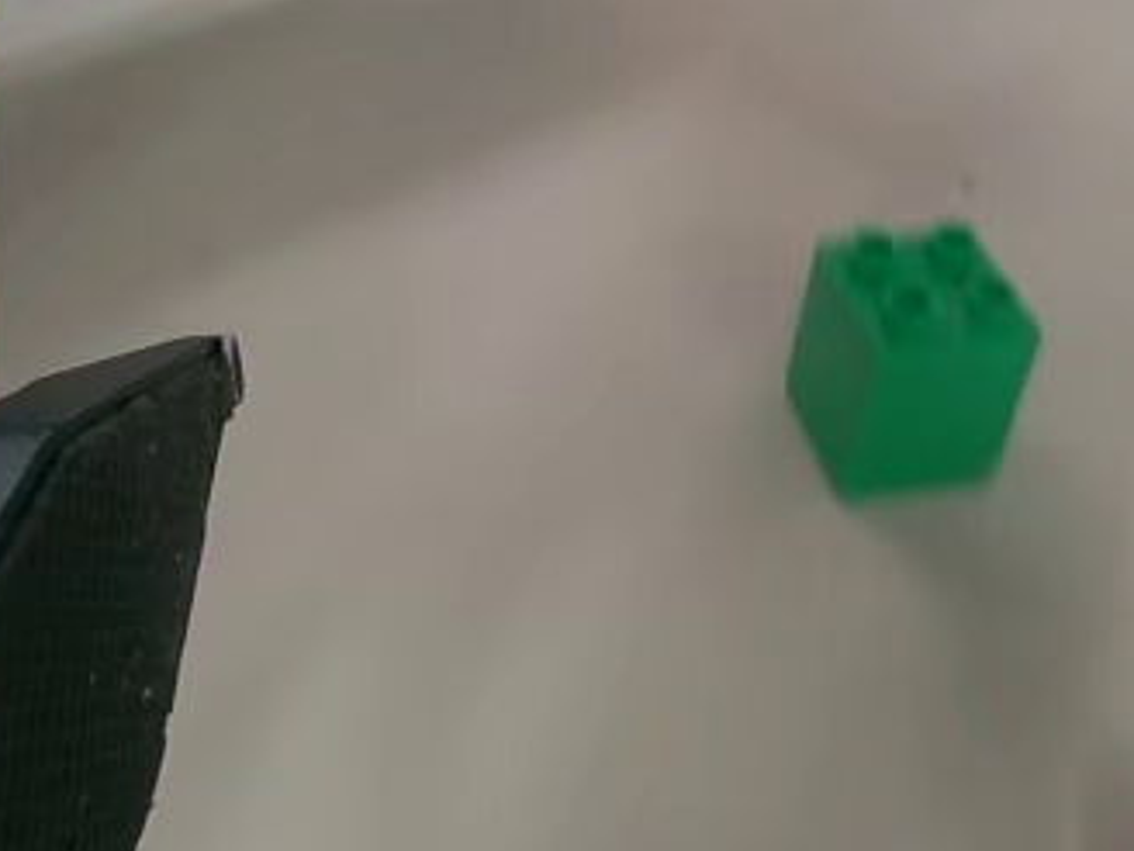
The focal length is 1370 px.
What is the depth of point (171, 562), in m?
0.089
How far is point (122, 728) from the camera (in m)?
0.079
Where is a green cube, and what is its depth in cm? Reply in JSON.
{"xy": [921, 340], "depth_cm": 23.5}
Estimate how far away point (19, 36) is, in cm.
36.3
